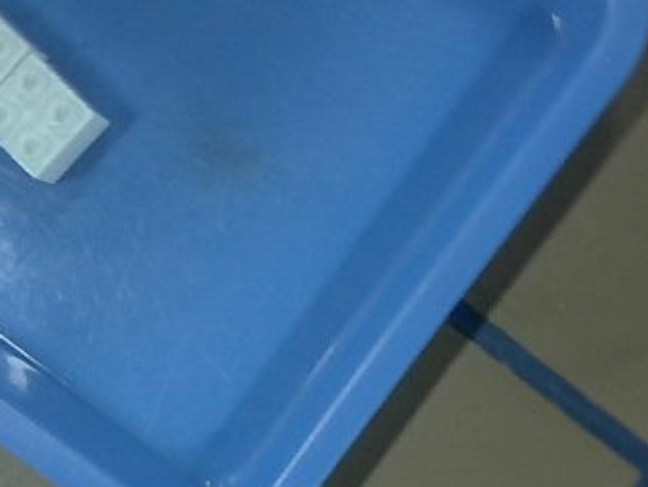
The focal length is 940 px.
- the white block at 37,117 width, estimated: 3.6 centimeters.
- sensor-to-white block at 37,117 distance: 33.7 centimeters.
